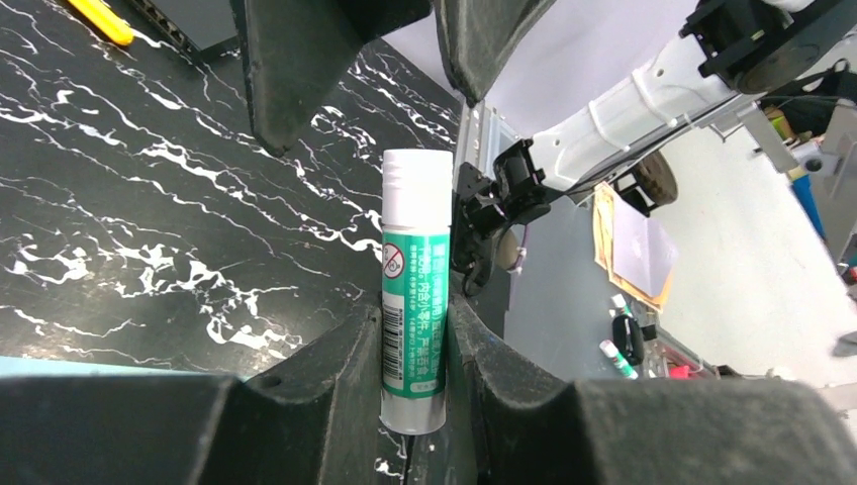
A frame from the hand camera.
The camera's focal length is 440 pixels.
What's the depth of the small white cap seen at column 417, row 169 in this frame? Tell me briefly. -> Close to 4.6 inches.
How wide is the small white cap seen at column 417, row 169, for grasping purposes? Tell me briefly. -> 0.8 inches, roughly.
